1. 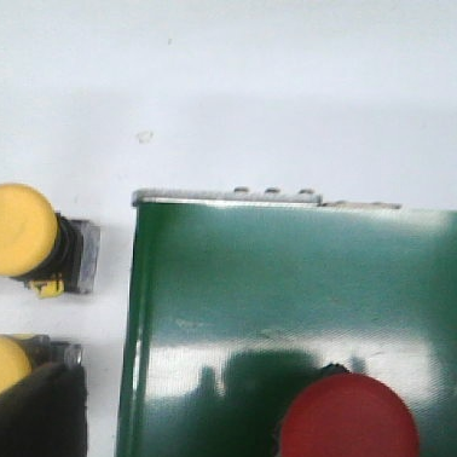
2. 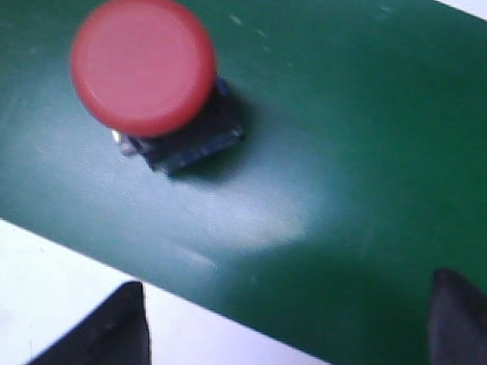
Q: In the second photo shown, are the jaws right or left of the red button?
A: Right.
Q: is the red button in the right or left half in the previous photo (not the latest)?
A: Right.
